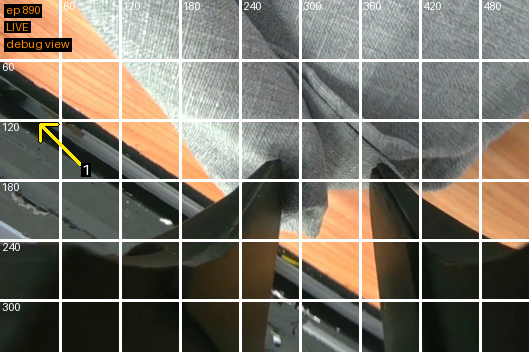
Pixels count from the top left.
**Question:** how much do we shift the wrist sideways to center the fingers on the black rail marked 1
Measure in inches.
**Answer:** left 6.5

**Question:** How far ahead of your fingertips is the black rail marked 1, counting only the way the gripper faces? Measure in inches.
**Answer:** 2.6

